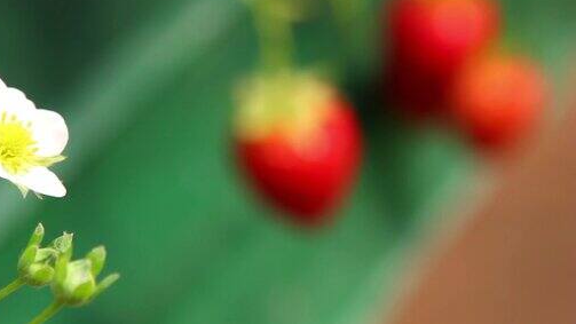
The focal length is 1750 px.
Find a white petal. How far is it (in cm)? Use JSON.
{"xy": [41, 182], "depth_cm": 31.4}
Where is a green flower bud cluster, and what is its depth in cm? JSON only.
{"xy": [80, 277], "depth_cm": 32.5}
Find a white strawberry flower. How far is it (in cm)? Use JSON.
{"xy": [9, 135], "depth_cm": 32.6}
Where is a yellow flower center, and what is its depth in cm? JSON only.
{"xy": [9, 142], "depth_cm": 32.5}
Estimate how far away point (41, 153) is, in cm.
32.7
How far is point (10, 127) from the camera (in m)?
0.33
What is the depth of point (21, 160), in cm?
32.3
